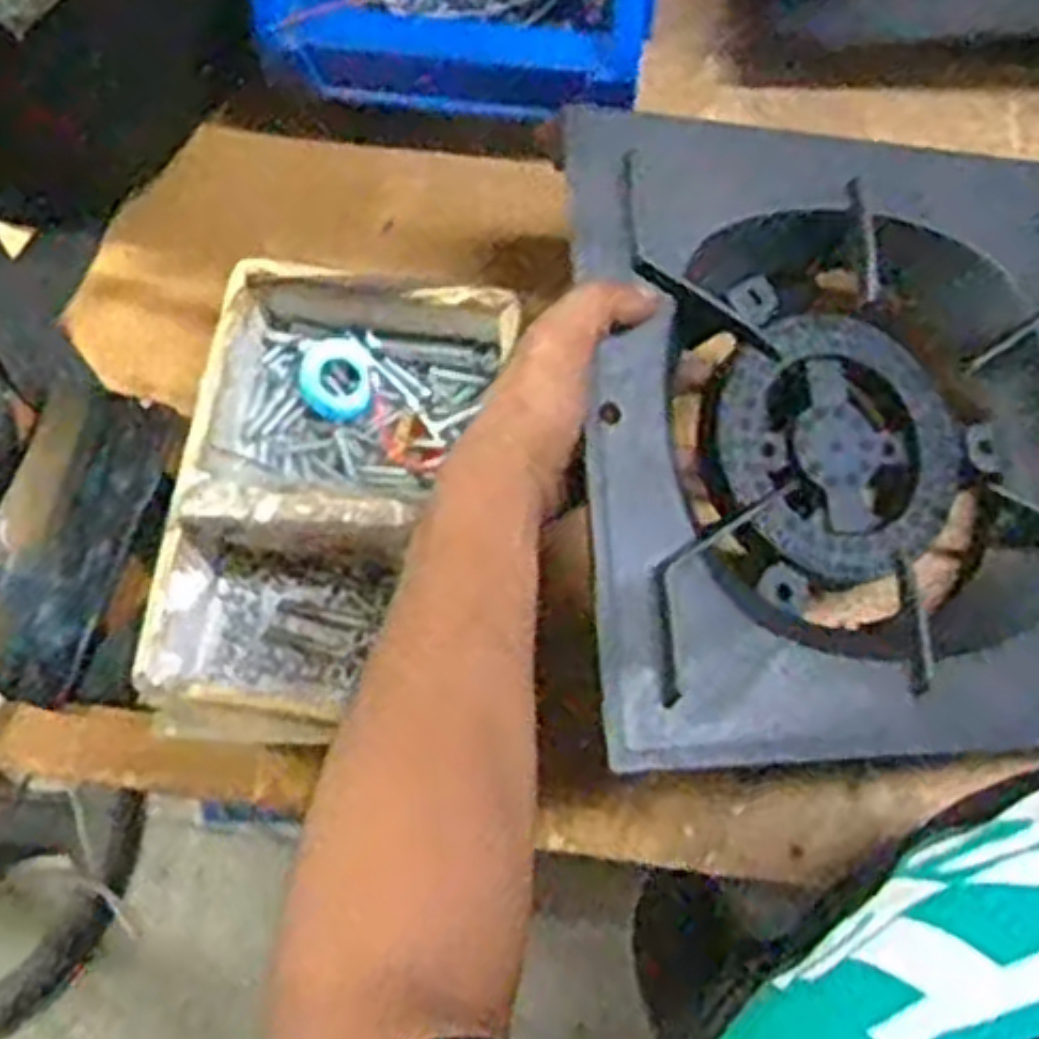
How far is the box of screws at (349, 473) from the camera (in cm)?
64.9
